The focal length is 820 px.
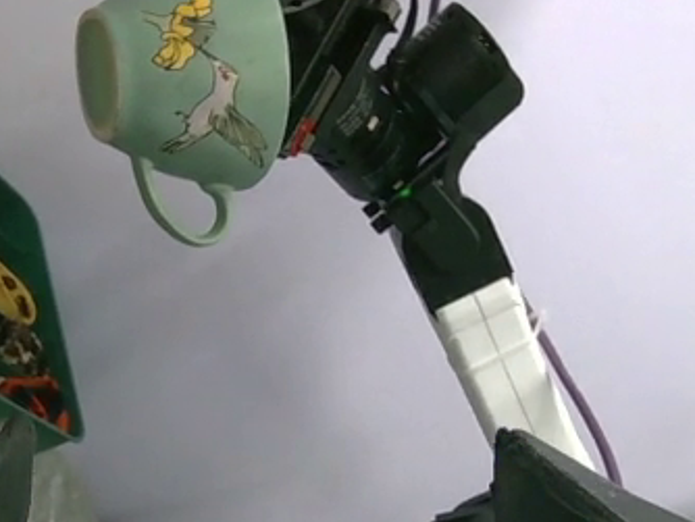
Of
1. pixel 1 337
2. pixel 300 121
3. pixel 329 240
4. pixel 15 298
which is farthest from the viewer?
pixel 329 240

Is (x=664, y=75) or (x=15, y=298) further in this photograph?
(x=664, y=75)

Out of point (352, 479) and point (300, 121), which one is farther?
point (352, 479)

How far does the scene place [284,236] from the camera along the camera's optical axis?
87.1cm

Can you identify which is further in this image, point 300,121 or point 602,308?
point 602,308

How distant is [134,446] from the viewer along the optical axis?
2.876ft

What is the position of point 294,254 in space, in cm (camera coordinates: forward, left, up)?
(87.1, 5.7, 0.5)

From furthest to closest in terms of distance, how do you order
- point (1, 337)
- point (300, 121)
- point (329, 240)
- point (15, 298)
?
1. point (329, 240)
2. point (15, 298)
3. point (1, 337)
4. point (300, 121)

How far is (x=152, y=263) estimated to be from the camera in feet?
2.867

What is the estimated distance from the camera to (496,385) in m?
0.519

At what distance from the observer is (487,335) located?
51.1cm

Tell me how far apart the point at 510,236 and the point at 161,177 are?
377mm

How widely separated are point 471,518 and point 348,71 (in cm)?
33.7

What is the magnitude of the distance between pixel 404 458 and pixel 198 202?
1.157 feet

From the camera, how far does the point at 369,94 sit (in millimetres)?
454

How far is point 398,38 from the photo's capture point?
50.2cm

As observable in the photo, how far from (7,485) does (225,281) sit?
0.748 meters

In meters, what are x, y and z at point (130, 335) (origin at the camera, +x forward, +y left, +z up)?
(0.875, 0.238, -0.082)

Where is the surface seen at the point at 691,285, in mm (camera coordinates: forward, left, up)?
(898, -368, -29)

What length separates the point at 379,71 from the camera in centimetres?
48.5

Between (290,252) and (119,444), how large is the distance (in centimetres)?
28.5

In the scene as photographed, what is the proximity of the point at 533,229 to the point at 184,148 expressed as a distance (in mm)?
631

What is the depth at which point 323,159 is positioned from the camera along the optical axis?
47.1cm
